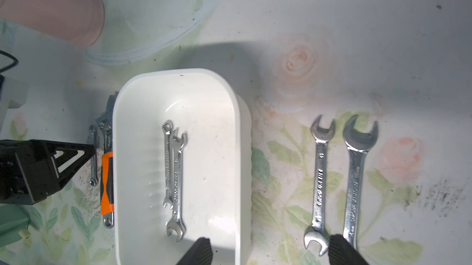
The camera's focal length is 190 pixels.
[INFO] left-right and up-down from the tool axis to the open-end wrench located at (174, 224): left 135 millimetres / down 147 millimetres
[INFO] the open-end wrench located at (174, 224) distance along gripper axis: 130 millimetres
